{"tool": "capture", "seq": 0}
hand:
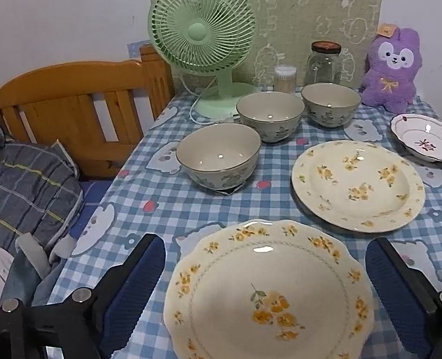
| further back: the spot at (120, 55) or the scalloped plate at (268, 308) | spot at (120, 55) |
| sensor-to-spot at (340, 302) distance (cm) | 26.7 |
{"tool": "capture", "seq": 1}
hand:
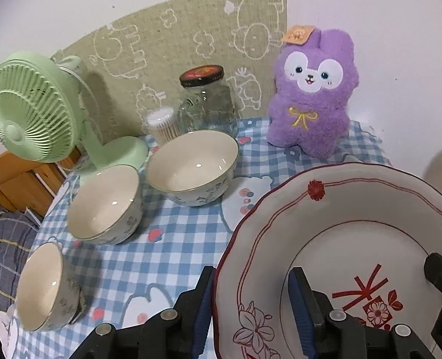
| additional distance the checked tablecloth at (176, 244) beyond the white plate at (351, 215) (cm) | 15.8 |
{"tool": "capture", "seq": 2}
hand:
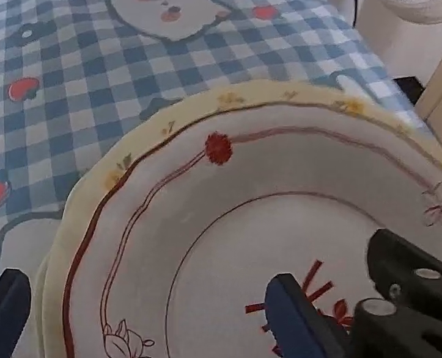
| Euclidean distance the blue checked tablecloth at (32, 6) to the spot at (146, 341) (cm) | 28.9 |
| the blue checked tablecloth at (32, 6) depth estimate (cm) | 27.0 |
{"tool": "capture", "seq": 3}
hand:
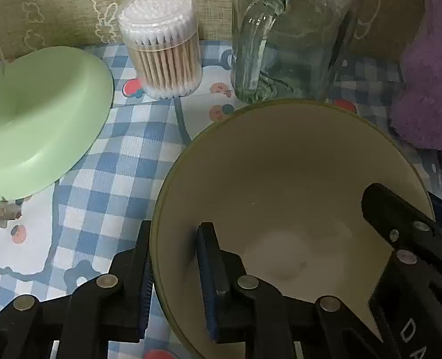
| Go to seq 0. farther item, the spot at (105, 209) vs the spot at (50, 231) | spot at (50, 231) |
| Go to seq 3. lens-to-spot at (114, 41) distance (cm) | 24.4 |
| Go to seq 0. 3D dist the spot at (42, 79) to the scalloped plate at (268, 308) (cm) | 99.7 |
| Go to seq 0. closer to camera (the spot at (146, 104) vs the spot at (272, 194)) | spot at (272, 194) |
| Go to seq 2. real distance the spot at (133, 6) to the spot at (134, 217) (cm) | 21.1 |
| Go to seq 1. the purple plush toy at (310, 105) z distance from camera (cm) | 30.6 |
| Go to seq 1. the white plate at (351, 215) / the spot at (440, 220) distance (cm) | 6.9 |
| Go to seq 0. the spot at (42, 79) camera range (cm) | 81.1 |
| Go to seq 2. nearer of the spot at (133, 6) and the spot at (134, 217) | spot at (134, 217) |
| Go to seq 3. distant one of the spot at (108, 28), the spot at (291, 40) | spot at (108, 28) |
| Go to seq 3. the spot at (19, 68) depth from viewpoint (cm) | 20.6 |
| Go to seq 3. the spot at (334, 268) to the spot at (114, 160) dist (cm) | 16.6 |
